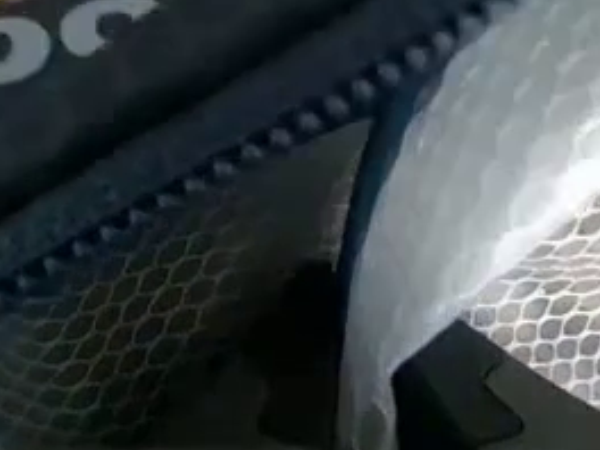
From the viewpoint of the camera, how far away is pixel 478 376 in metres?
0.07

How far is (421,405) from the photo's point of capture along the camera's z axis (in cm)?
7.1

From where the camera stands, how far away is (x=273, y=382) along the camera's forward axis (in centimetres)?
7.0

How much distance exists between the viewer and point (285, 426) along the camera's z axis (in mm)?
62

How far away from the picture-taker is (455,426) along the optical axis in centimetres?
6.3

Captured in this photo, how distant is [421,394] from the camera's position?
0.07 m

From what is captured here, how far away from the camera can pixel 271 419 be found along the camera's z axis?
2.48 inches

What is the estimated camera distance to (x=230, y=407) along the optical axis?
0.213 ft

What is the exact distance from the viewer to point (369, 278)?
0.08 metres
